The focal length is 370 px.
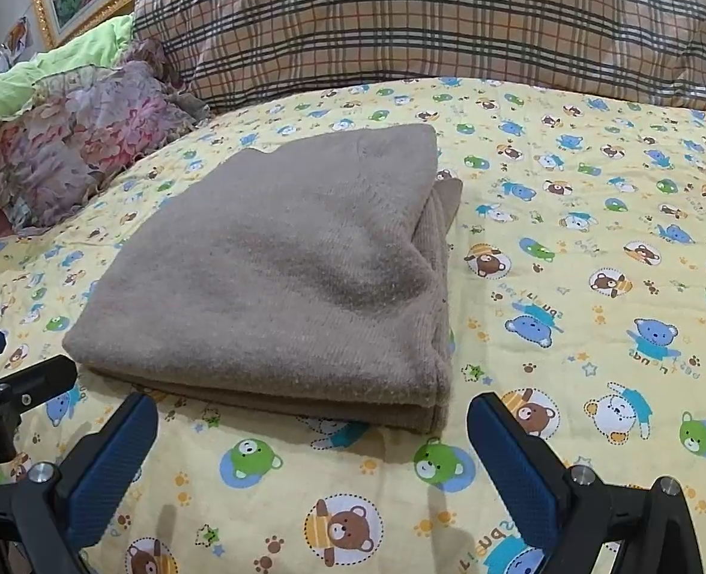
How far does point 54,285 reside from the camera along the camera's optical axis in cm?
30.3

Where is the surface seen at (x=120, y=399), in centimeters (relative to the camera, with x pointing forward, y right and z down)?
(18.2, -13.7, 6.8)

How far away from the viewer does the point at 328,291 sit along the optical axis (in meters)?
0.175

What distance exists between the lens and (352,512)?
12.8 centimetres

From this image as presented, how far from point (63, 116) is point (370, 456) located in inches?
26.80

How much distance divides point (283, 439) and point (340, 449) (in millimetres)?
27

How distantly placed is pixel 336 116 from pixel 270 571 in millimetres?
500

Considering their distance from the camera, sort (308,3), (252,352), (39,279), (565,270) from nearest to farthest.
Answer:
(252,352), (565,270), (39,279), (308,3)

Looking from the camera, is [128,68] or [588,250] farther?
[128,68]

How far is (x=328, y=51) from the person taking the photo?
0.516 meters

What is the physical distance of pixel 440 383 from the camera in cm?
12.8

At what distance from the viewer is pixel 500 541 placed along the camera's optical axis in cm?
10.9

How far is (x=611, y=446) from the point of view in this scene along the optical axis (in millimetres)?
125

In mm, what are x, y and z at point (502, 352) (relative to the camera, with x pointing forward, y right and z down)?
(183, 80, 34)

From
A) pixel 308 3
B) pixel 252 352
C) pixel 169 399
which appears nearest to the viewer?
pixel 252 352

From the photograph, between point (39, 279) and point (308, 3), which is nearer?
point (39, 279)

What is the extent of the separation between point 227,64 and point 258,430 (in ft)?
2.138

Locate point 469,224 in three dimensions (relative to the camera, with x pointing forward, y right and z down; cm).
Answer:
(27.3, 9.1, -4.8)

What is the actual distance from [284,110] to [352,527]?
575mm

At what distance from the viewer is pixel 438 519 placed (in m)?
0.122

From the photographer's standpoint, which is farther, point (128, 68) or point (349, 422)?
point (128, 68)

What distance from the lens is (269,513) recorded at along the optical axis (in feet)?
0.420
